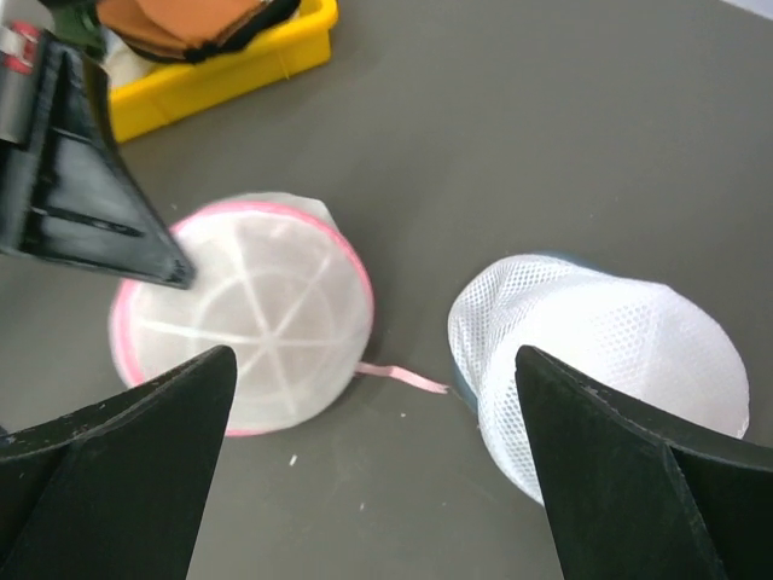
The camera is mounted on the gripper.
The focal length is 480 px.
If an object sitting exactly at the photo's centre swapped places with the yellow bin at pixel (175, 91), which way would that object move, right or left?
left
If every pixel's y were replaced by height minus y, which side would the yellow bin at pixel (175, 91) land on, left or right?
left
